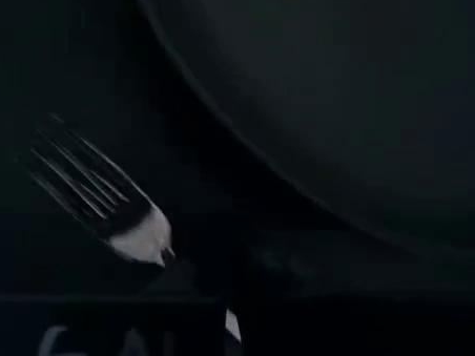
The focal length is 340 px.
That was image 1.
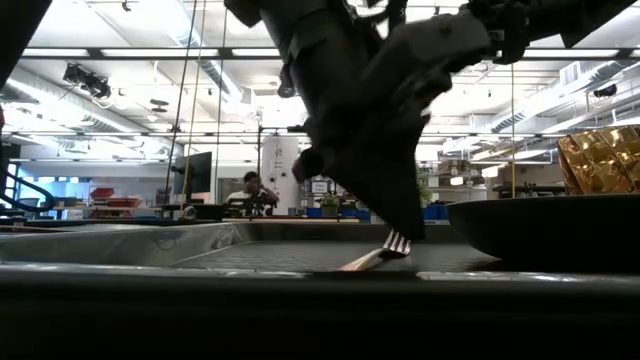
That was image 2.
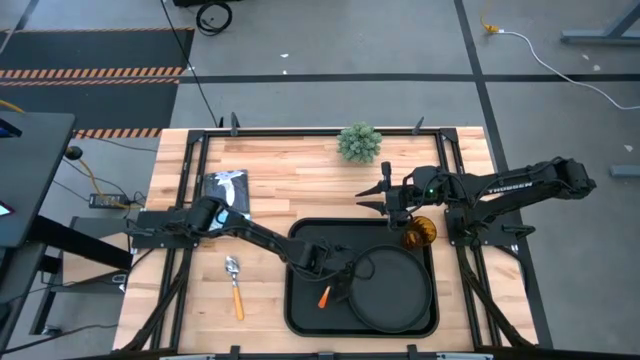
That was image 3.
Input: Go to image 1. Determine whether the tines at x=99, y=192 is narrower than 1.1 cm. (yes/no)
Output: No
